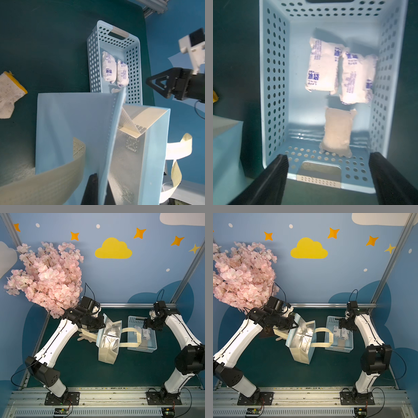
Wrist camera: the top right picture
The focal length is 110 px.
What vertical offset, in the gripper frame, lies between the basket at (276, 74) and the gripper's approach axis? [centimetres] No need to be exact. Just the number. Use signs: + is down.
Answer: -2
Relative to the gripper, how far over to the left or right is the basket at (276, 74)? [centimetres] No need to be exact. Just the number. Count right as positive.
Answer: -10
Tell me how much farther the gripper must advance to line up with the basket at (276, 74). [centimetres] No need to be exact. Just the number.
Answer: 16
